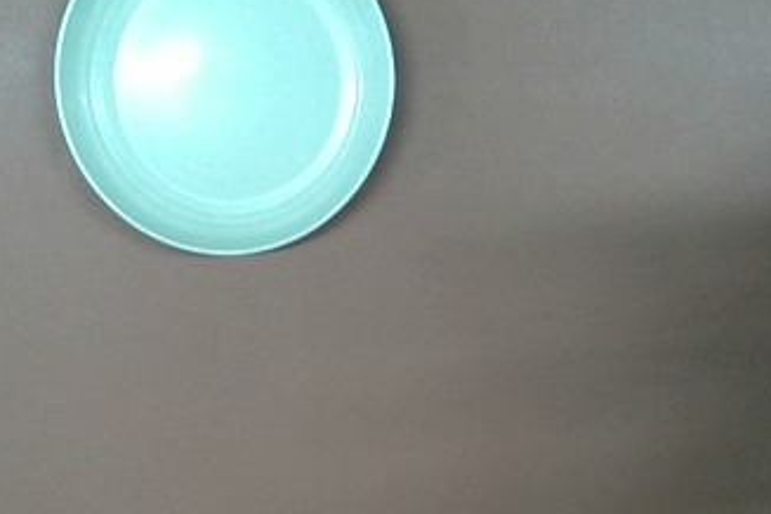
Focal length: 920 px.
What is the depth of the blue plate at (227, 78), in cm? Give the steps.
True size ≈ 20.0 cm
Edge pixels: (55, 77), (394, 77)
Size in the image = 394 - 55 = 339 px
Depth = focal length × true size / size in the image = 920 × 20.0 / 339 = 54.3 cm
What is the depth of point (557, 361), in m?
0.601
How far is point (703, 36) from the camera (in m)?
0.546
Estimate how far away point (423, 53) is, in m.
0.551
